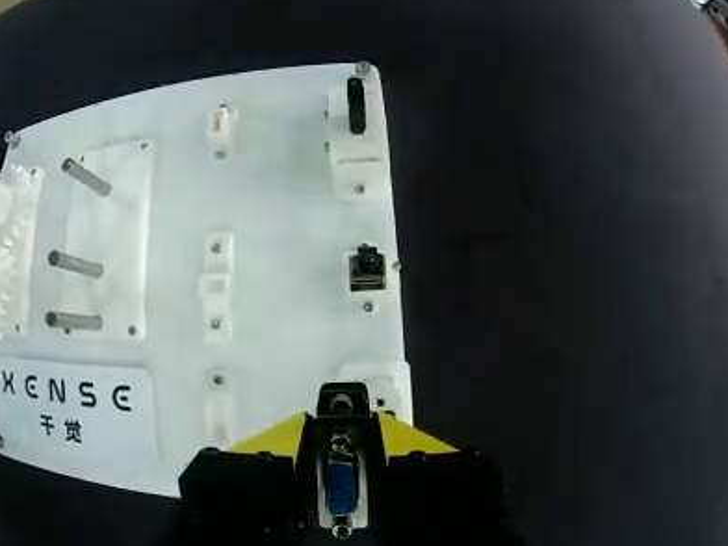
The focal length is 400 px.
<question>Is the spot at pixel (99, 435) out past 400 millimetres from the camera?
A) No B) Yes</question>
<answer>A</answer>
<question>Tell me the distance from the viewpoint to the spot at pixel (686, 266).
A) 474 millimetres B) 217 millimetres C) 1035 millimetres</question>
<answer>B</answer>
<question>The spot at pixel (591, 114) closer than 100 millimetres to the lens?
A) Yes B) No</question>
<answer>B</answer>
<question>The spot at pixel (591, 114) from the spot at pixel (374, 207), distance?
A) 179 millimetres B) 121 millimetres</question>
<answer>A</answer>
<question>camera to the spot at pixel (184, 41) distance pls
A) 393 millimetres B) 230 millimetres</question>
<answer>B</answer>
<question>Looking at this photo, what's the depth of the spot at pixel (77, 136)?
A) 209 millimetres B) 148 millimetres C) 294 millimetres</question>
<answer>A</answer>
